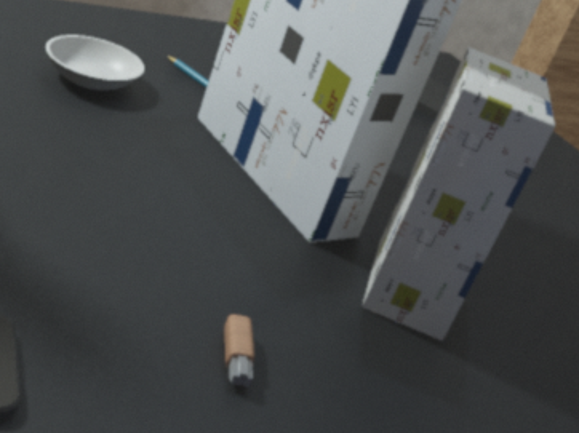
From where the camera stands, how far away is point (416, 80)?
0.599 meters

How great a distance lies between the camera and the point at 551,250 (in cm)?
77.4

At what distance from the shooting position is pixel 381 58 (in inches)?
22.41

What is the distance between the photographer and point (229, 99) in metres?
0.721

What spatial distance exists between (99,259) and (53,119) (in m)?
0.184

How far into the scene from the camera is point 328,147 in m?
0.620

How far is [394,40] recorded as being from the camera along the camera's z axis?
1.841ft

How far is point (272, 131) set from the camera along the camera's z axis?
2.212 ft

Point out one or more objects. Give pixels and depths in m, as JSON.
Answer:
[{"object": "plug", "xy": [239, 349], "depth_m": 0.495}, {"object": "box", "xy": [459, 192], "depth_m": 0.539}]

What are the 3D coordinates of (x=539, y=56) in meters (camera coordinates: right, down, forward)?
(0.481, -0.307, 1.563)

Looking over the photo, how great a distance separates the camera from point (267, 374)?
0.506m

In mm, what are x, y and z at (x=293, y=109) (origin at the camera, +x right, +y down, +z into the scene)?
(3, -85, 651)
